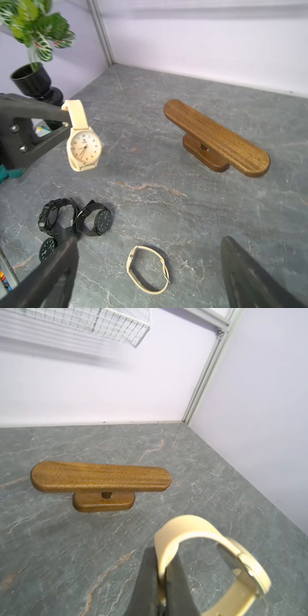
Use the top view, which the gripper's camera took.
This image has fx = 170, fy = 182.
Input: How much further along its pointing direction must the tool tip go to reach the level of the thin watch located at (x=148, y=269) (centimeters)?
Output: 12
